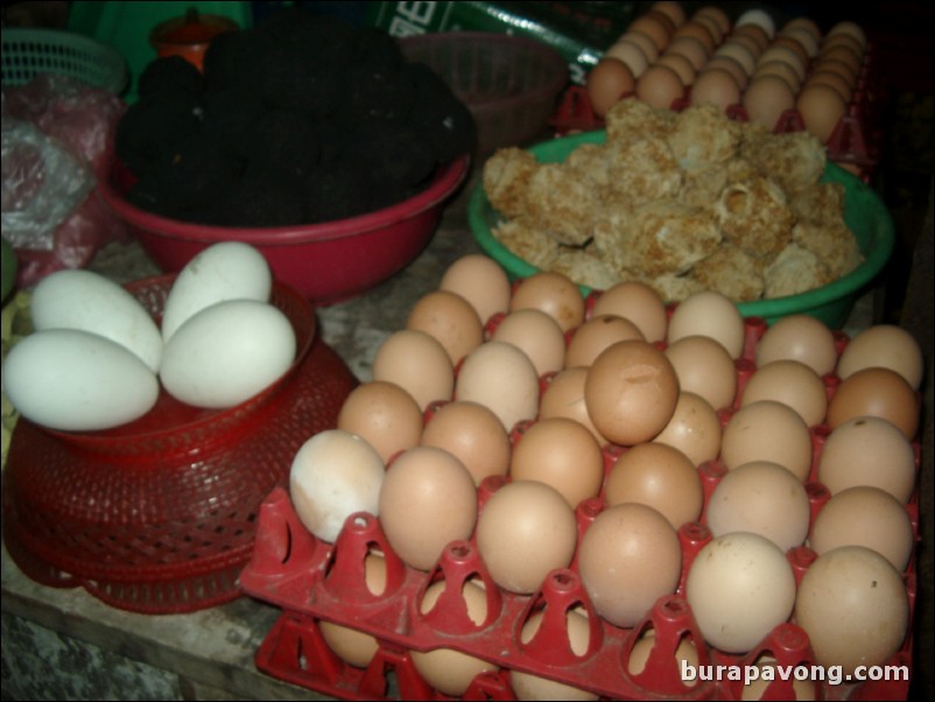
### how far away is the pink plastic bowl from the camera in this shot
Looks like 74.2 cm.

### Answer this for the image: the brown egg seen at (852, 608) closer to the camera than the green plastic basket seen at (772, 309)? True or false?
true

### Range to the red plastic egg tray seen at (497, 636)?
I'd say 53.4 cm.

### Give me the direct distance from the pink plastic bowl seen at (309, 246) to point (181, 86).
Around 14.4 cm.

